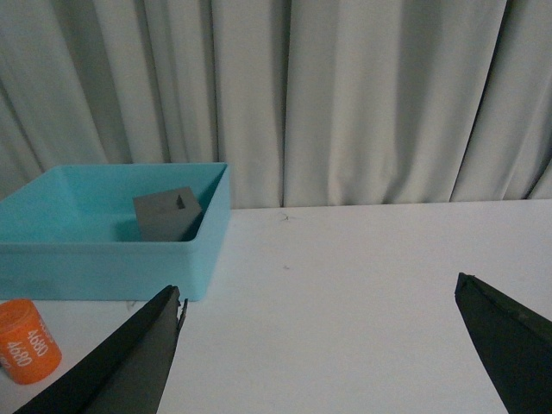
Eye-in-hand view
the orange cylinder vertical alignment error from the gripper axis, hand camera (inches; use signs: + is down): 8.8
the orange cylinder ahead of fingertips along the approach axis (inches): 5.8
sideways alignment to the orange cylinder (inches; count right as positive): -10.1
